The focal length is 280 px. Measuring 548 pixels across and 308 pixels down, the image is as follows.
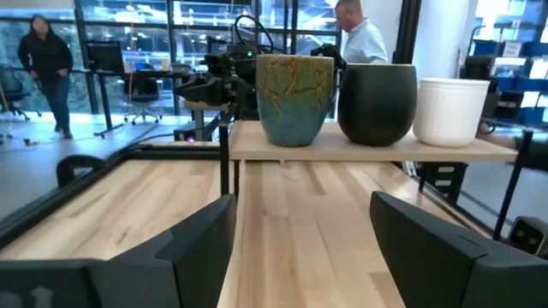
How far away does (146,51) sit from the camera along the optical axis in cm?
388.7

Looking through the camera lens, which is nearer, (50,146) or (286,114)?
(286,114)

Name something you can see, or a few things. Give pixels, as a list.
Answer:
- person (47,55)

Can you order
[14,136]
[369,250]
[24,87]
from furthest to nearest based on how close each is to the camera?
[24,87], [14,136], [369,250]

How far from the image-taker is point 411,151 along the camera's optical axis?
38.7 cm

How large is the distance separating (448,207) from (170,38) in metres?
4.149

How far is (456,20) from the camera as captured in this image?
12.459 feet

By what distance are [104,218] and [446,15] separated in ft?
15.432

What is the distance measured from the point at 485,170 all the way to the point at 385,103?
3566mm

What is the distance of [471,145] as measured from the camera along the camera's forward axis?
1.360ft

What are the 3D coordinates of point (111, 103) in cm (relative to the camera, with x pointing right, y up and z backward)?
(-250.5, 80.1, -417.3)

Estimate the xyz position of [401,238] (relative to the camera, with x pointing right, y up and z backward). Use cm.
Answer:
(3.8, -2.5, -8.4)

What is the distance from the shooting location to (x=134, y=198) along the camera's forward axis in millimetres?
541

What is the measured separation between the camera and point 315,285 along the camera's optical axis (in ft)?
1.108

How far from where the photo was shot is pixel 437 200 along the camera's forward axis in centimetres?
56.2

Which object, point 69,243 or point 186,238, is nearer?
point 186,238

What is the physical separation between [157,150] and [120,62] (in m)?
3.614

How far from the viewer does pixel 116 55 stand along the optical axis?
3.656 meters
